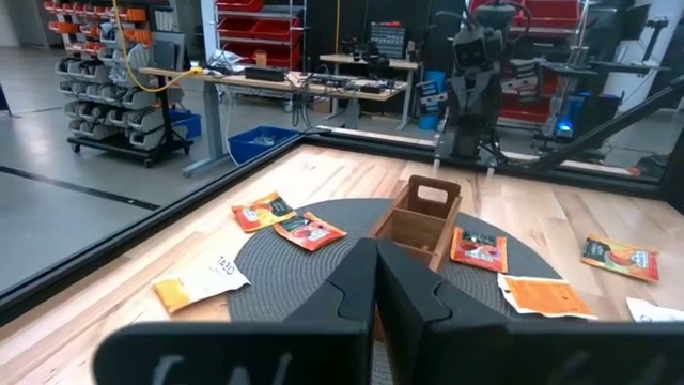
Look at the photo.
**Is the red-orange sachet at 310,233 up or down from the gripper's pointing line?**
down

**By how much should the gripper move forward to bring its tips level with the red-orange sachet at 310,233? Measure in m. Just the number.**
0.302

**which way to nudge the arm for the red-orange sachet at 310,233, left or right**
left

